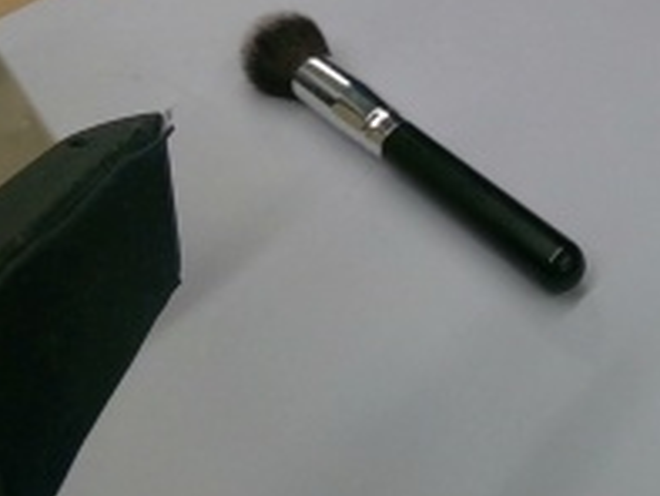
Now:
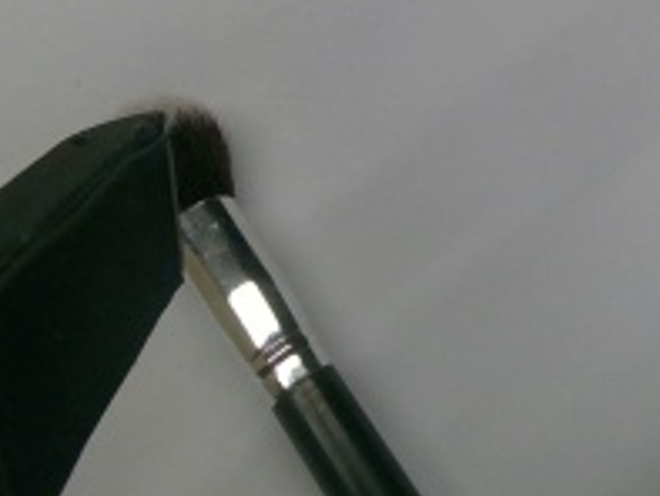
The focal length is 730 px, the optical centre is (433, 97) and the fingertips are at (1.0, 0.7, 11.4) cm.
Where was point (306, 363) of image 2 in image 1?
[392, 117]
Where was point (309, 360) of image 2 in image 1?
[394, 115]
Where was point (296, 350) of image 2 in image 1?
[383, 110]
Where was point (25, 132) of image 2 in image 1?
[182, 66]
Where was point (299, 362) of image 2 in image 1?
[387, 115]
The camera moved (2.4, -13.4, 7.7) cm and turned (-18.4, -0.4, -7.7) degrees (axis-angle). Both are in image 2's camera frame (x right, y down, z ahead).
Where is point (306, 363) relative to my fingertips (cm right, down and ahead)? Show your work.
Same point in image 1: (392, 117)
Lens distortion: small
Without the rotation = (392, 117) rotated by (18.4, 0.4, 7.7) degrees = (409, -129)
Parallax in y = -129 − 363 = -492 px
Pixels from centre = -129 − 97 = -226 px
Depth = (focal length × move down − pixels from centre × move ahead) ÷ parallax = (730 × (-13.4) − (-226) × 7.7) ÷ (-492) = (-9782 − (-1740.2)) ÷ (-492) = -8041.8 ÷ (-492) = 16.3 cm
Right of the camera = (x − centre x) × depth ÷ focal length = (306 − 433) × 16.3 ÷ 730 = -2.8 cm
Down from the camera = (y − centre y) × depth ÷ focal length = (363 − 97) × 16.3 ÷ 730 = 5.9 cm
Offset = (right, down, depth) − fingertips = (-2.8, 5.9, 16.3) − (1.0, 0.7, 11.4) = (-3.8, 5.2, 4.9) cm
If I closed now, would that point be between the fingertips? no
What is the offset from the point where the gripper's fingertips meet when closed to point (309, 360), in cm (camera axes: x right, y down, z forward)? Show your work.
Same point in image 1: (394, 115)
Lens distortion: small
Without the rotation = (394, 115) rotated by (18.4, 0.4, 7.7) degrees = (412, -131)
Parallax in y = -131 − 360 = -491 px
Pixels from centre = -131 − 97 = -228 px
Depth = (focal length × move down − pixels from centre × move ahead) ÷ parallax = (730 × (-13.4) − (-228) × 7.7) ÷ (-491) = (-9782 − (-1755.6)) ÷ (-491) = -8026.4 ÷ (-491) = 16.3 cm
Right of the camera = (x − centre x) × depth ÷ focal length = (309 − 433) × 16.3 ÷ 730 = -2.8 cm
Down from the camera = (y − centre y) × depth ÷ focal length = (360 − 97) × 16.3 ÷ 730 = 5.9 cm
Offset = (right, down, depth) − fingertips = (-2.8, 5.9, 16.3) − (1.0, 0.7, 11.4) = (-3.8, 5.2, 4.9) cm
If I closed now, would that point be between the fingertips? no
